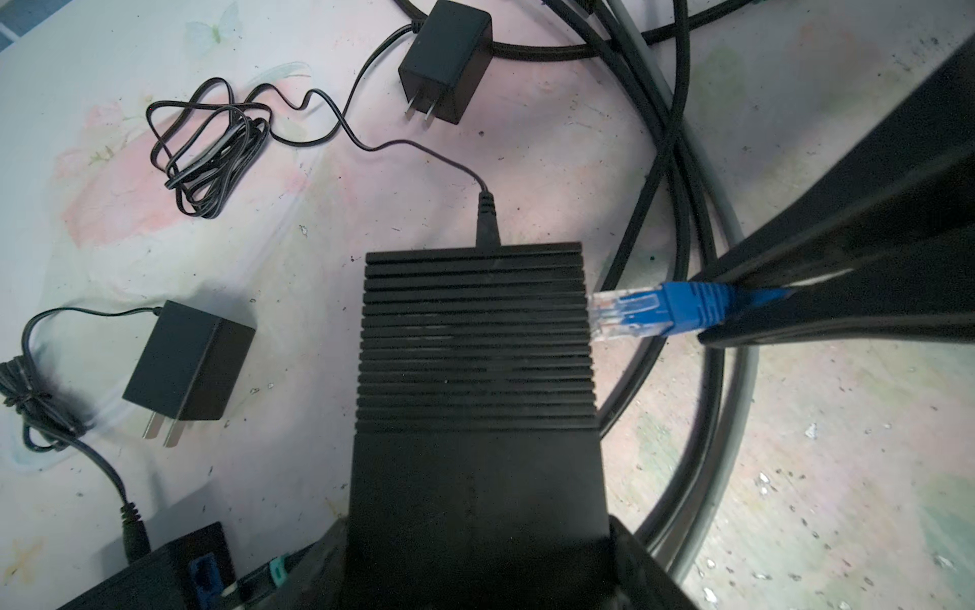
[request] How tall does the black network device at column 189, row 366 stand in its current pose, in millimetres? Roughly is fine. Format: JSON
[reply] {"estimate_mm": 26}
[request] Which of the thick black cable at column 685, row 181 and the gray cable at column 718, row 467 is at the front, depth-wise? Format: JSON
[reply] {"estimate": "gray cable"}
